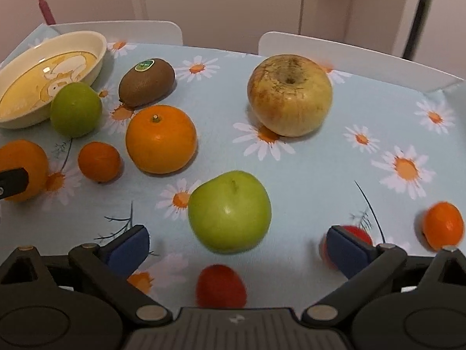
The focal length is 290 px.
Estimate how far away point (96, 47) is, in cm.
35.0
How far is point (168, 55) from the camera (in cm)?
35.3
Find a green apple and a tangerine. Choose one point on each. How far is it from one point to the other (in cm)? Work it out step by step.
Green apple: pixel (230, 207), depth ≈ 16.6 cm
Tangerine: pixel (161, 135), depth ≈ 21.0 cm
Offset in the image plane ≈ 6.9 cm
Depth offset = 21.0 − 16.6 = 4.4 cm
Total distance = √(offset in the image plane² + depth offset²) = √(6.9² + 4.4²) = 8.2 cm
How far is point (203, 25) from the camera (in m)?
1.26
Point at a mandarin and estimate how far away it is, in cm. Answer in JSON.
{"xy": [98, 160], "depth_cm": 21.1}
